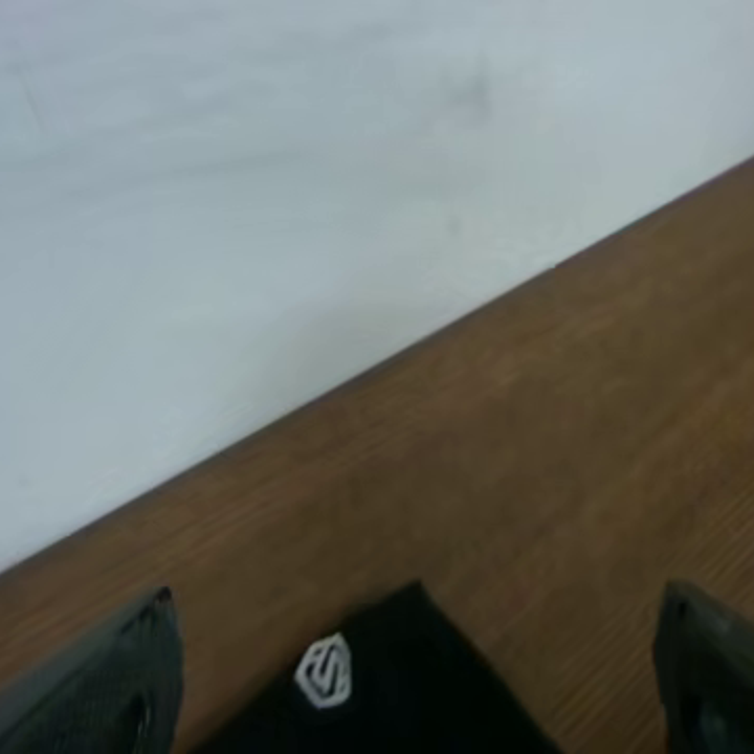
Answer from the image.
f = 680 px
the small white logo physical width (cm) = 1.6
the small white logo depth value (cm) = 18.9
